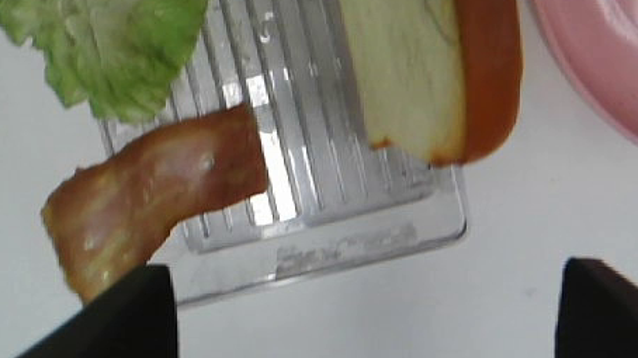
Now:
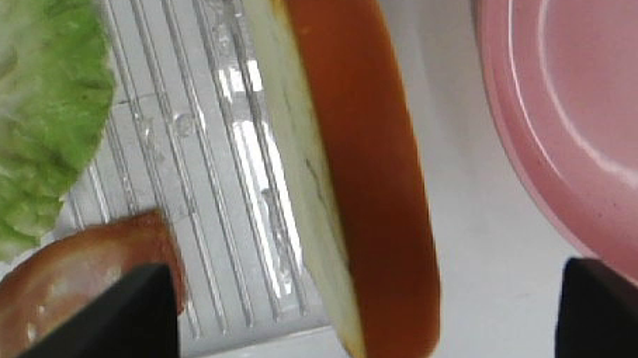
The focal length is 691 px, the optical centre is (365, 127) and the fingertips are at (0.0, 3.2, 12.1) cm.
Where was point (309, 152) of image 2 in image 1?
out of view
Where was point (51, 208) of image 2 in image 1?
[161, 92]
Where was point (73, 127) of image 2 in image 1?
[175, 27]
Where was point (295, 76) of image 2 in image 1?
out of view
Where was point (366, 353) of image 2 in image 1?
[464, 123]
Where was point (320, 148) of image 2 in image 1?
out of view
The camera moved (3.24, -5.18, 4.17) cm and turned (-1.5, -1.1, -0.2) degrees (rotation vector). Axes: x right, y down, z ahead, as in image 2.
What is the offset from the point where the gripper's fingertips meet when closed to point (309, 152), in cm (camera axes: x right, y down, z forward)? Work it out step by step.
Match in image 1: out of view, so can't triangulate
Depth ≈ 14.4 cm
Right of the camera = (x − centre x) × depth / focal length = (309 − 365) × 14.4 / 691 = -1.2 cm
Down from the camera = (y − centre y) × depth / focal length = (152 − 127) × 14.4 / 691 = 0.5 cm
Offset = (right, down, depth) − fingertips = (-1.2, 0.5, 14.4) − (0.0, 3.2, 12.1) = (-1.2, -2.7, 2.3) cm
If I closed now, would that point be between the fingertips? no
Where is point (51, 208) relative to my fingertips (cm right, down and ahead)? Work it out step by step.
Match in image 1: (161, 92)
Lens distortion: small
With the camera's turn undone = (161, 92) rotated by (1.5, 1.1, 0.2) degrees = (175, 73)
Parallax in y = 73 − 208 = -135 px
Pixels from centre = 73 − 127 = -54 px
Depth = (focal length × move down − pixels from centre × move ahead) / parallax = (691 × (-5.18) − (-54) × 4.17) / (-135) = (-3579.38 − (-225.18)) / (-135) = -3354.2 / (-135) = 24.8 cm
Right of the camera = (x − centre x) × depth / focal length = (51 − 365) × 24.8 / 691 = -11.3 cm
Down from the camera = (y − centre y) × depth / focal length = (208 − 127) × 24.8 / 691 = 2.9 cm
Offset = (right, down, depth) − fingertips = (-11.3, 2.9, 24.8) − (0.0, 3.2, 12.1) = (-11.3, -0.3, 12.7) cm
If I closed now, would that point be between the fingertips? no
